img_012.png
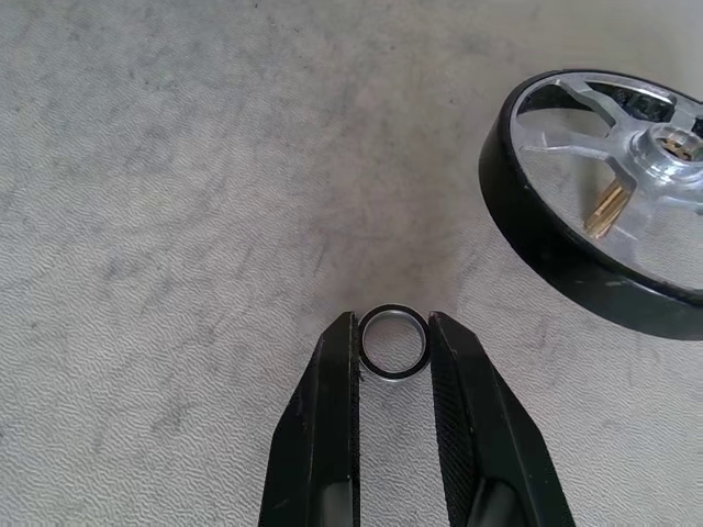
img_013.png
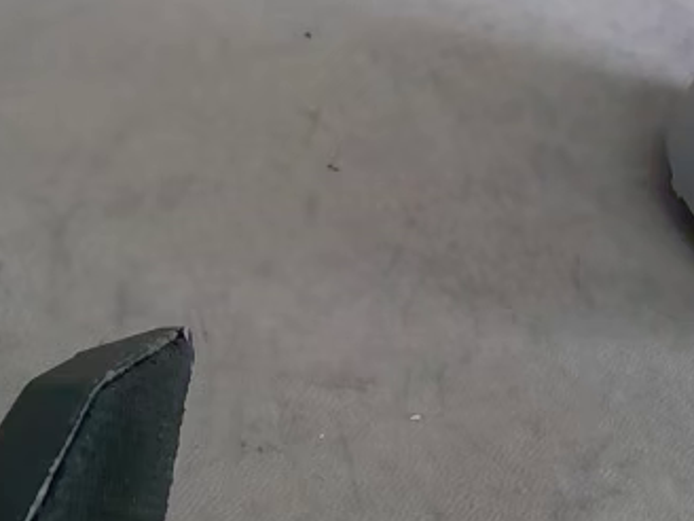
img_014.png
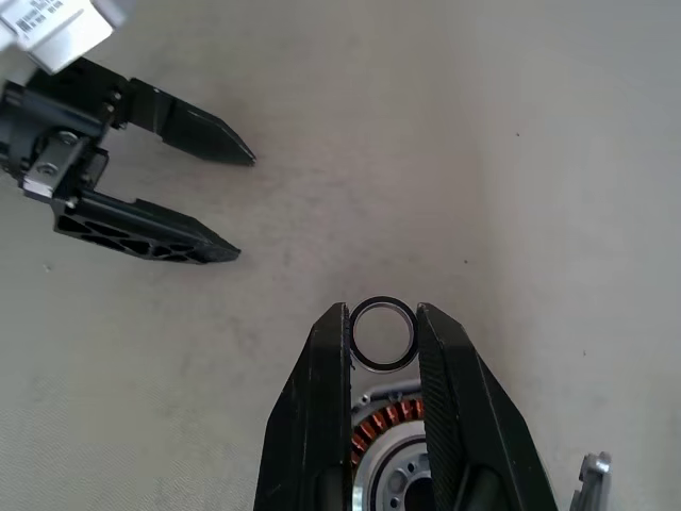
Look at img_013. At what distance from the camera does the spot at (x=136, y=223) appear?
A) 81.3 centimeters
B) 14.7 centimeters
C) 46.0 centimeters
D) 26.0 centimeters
B
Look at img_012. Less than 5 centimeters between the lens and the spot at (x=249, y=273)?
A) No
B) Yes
A
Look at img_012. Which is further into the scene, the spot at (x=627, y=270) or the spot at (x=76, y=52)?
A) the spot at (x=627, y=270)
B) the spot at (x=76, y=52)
B
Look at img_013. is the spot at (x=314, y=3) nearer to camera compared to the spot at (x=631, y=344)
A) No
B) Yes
A
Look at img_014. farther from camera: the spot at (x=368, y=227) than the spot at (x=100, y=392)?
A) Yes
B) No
A
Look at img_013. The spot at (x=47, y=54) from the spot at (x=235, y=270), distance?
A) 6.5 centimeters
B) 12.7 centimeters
A
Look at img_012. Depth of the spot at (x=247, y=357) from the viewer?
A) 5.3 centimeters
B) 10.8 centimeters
B
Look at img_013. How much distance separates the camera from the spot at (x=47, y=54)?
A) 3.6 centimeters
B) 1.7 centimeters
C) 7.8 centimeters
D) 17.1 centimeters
D
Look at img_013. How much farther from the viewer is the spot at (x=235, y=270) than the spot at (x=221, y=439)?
2.2 centimeters
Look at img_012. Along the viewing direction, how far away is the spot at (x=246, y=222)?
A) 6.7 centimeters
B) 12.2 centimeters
B
